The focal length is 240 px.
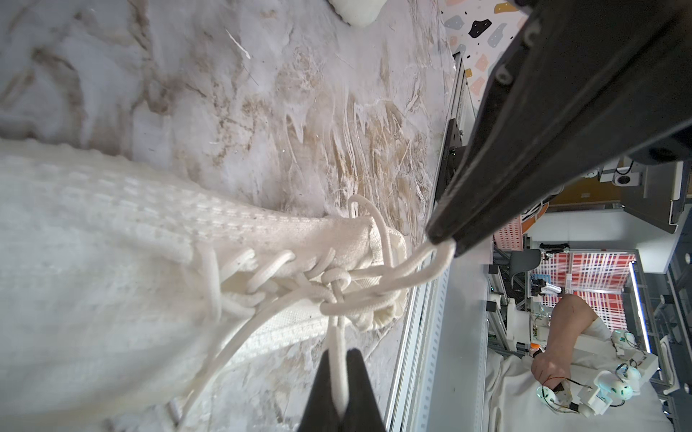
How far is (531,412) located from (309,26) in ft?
3.785

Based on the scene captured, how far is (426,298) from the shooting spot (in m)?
0.373

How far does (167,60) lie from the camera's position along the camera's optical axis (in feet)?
0.399

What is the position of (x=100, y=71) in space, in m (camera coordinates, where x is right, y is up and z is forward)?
(-0.102, 0.061, 0.103)

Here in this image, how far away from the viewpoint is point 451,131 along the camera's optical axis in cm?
48.2

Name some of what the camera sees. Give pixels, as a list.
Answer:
- knot [335,281]

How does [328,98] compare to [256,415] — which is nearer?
[256,415]

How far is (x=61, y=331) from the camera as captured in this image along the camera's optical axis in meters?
0.073

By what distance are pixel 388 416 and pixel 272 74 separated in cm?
33.4

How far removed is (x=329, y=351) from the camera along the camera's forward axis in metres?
0.084

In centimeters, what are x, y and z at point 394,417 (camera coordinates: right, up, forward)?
(6.2, -21.1, 28.4)

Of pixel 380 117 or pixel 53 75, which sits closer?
pixel 53 75

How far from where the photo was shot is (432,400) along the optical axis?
37.6 cm

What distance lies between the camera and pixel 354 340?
0.230 m

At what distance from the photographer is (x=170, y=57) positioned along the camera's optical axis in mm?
123

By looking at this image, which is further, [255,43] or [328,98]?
[328,98]

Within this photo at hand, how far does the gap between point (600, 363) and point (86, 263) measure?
3.635ft
